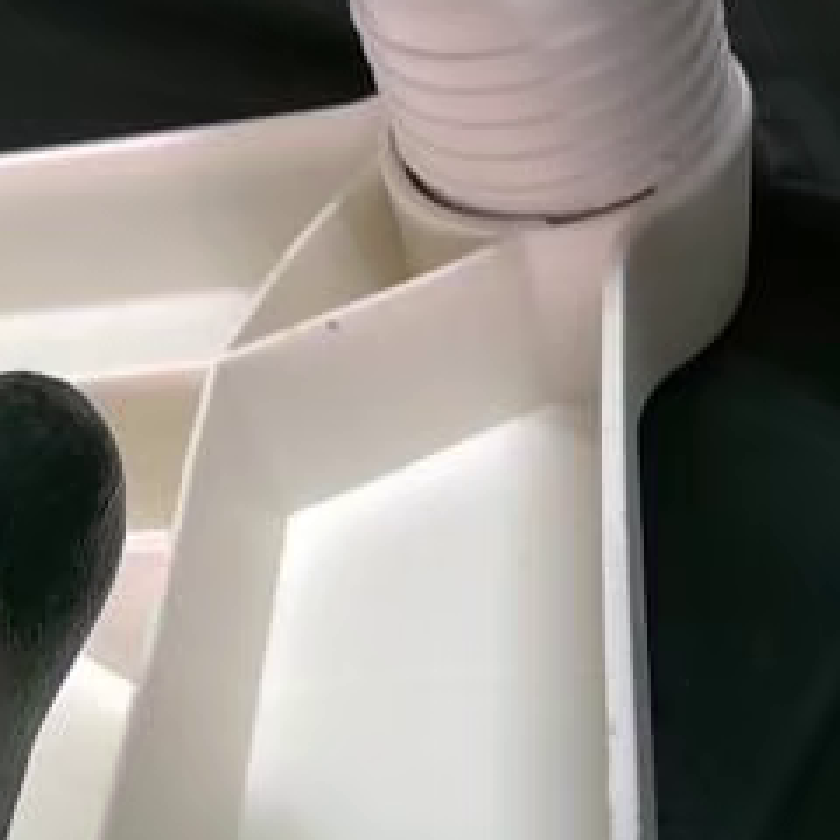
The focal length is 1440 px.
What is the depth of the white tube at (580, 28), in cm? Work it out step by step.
True size: about 5.3 cm
Edge pixels: (362, 28), (722, 28)
Apparent size = 722 - 362 = 360 px
Distance = focal length * true size / apparent size = 1440 * 5.3 / 360 = 21.2 cm
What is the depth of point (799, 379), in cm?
22.7
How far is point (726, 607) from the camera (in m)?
0.20
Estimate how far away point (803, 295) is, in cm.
23.9
